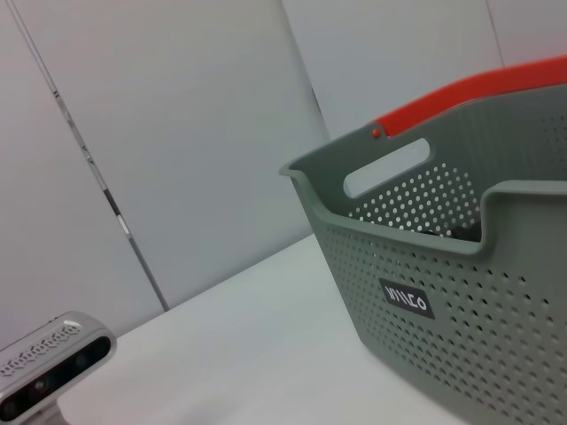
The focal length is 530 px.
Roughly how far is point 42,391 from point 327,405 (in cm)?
23.2

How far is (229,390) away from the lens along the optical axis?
1.848ft

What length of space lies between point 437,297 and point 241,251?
604 mm

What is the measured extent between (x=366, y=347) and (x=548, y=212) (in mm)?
339

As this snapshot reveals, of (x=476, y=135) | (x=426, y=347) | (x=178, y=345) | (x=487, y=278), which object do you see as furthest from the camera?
(x=178, y=345)

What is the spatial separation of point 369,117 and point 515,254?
57.4cm

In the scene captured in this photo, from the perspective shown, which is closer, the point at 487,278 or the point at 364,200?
the point at 487,278

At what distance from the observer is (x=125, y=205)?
83.1 cm

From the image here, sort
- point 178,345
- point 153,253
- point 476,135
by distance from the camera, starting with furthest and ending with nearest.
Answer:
1. point 153,253
2. point 178,345
3. point 476,135

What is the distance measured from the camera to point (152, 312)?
0.871 metres

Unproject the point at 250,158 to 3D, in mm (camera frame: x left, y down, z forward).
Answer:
(64, -94, 893)

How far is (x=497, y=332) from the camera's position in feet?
0.979

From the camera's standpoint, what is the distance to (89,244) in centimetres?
82.2

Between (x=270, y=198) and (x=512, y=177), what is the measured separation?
435 millimetres

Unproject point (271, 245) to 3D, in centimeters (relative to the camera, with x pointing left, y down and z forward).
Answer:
(3.0, 5.3, 93.3)

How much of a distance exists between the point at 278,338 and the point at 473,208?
26.6 cm

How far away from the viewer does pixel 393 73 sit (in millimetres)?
718

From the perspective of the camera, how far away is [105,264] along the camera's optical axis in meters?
0.835

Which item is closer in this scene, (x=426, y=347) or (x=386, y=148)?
(x=426, y=347)

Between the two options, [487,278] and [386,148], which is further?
[386,148]

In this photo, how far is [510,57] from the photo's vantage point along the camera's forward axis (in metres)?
0.554

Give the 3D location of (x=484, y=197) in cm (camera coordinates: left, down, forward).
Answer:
(-8.9, -0.8, 24.7)

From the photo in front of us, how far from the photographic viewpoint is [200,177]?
86.7 centimetres
